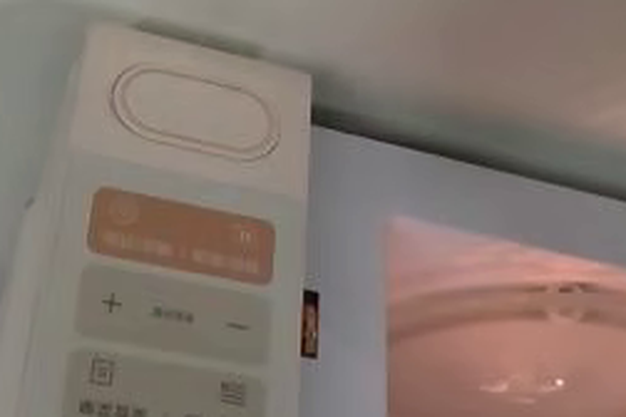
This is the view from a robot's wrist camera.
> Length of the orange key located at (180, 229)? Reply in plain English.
2.2 in end to end.
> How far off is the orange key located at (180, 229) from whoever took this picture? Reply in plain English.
Its depth is about 11.9 in.
